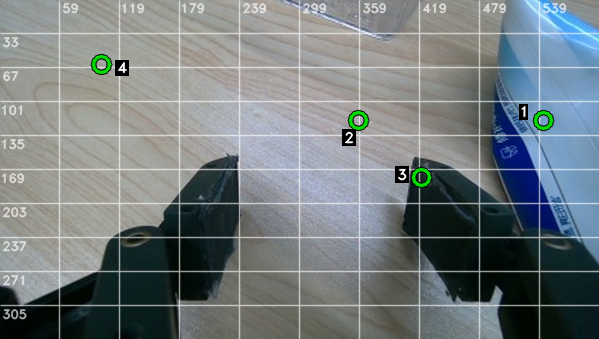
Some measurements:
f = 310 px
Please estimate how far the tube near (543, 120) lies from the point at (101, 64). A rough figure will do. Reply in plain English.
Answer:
Straight-line distance, the tube near (543, 120) to the point at (101, 64): 180 millimetres.
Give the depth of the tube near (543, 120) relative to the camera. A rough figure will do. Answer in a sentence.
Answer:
The range from the camera to the tube near (543, 120) is 98 millimetres.
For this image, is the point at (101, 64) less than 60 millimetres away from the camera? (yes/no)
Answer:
No
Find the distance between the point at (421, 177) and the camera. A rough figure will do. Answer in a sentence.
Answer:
The distance between the camera and the point at (421, 177) comes out to 83 millimetres.
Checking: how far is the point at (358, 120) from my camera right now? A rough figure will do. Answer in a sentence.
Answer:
The camera sees the point at (358, 120) at a depth of 127 millimetres.
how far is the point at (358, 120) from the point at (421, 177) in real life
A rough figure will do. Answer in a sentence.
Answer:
The point at (358, 120) lies at a distance from the point at (421, 177) of about 50 millimetres.
